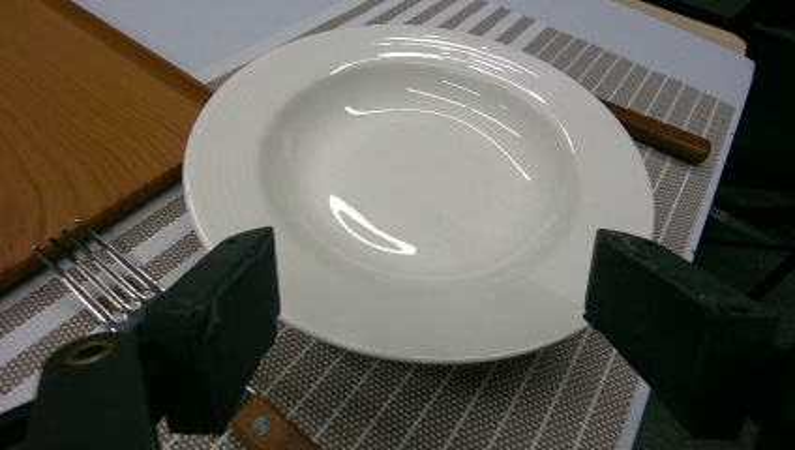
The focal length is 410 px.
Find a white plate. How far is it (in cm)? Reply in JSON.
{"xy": [434, 167], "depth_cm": 22.0}
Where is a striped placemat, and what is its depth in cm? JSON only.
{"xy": [544, 398], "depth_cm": 15.8}
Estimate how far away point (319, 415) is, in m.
0.148
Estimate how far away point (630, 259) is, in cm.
7.4
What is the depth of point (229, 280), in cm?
7.1
